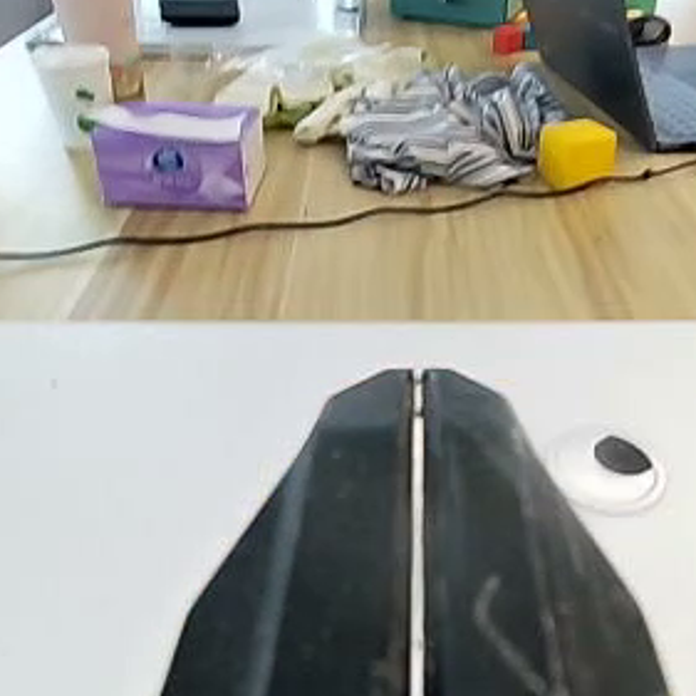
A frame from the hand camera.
> Imagine arms parked at each side of the frame. Which arm, left or right, would need to stretch less to reach the striped cloth located at [456, 130]?
Right.
> Would the yellow block located at [578, 149] be cut away before the middle if you cropped the photo bit by bit from its right side?
Yes.
